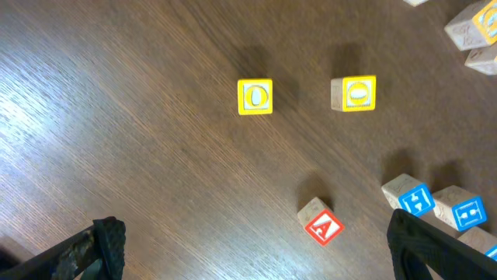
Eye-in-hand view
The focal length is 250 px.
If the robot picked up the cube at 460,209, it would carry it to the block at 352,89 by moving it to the left in the frame.
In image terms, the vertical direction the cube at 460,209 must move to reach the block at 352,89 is up.
